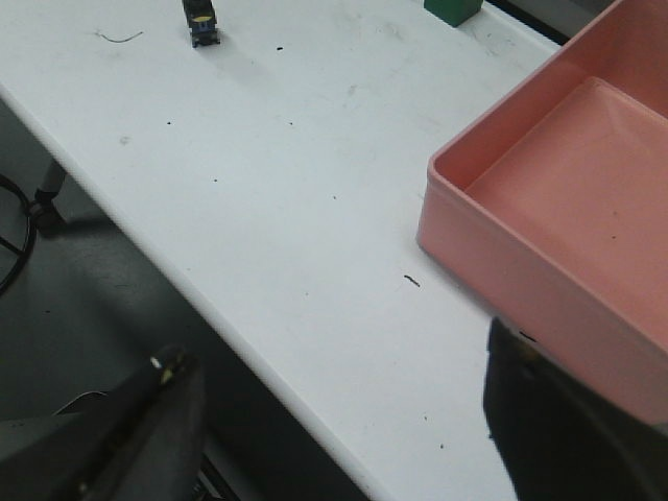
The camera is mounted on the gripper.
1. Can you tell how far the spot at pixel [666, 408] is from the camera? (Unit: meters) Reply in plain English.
The spot at pixel [666, 408] sits 0.329 meters from the camera.
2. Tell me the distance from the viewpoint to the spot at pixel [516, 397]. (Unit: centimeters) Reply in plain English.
From the viewpoint of this photo, the spot at pixel [516, 397] is 9.8 centimeters away.
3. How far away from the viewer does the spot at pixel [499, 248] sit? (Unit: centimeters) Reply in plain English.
From the lens, the spot at pixel [499, 248] is about 34.7 centimeters away.
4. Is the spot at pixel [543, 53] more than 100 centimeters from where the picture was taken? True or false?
false
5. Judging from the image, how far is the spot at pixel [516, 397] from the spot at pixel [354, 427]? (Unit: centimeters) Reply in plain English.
The spot at pixel [516, 397] and the spot at pixel [354, 427] are 28.1 centimeters apart.
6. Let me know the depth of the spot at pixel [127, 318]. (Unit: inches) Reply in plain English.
From the viewpoint of this photo, the spot at pixel [127, 318] is 45.9 inches away.
